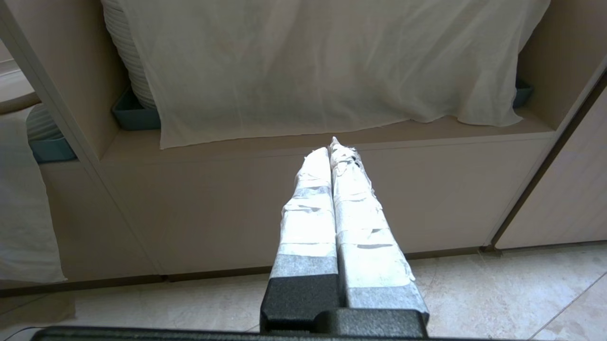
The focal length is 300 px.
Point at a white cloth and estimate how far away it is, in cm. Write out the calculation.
Location: (266, 67)
Endpoints: (145, 74), (515, 74)
Size in pixels = 515 - 145 = 370 px
Actual size ≈ 64.6 cm
Distance = focal length · actual size / size in pixels = 300 · 64.6 / 370 = 52.4 cm
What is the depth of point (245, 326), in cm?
72.0
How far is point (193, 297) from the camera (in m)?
0.761
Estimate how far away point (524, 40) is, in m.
0.532
